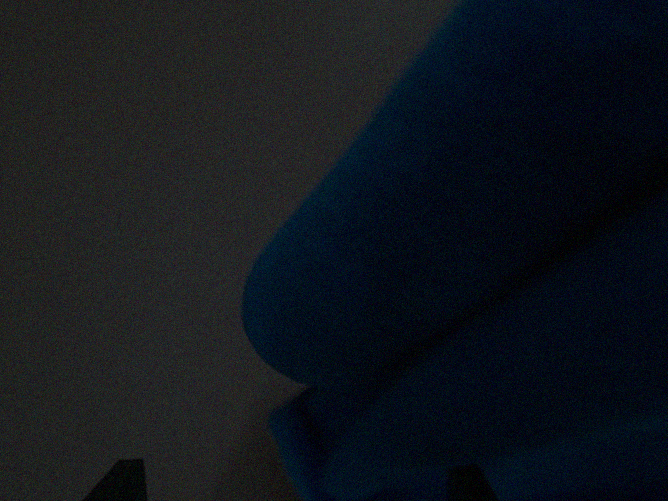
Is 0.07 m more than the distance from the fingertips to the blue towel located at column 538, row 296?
no
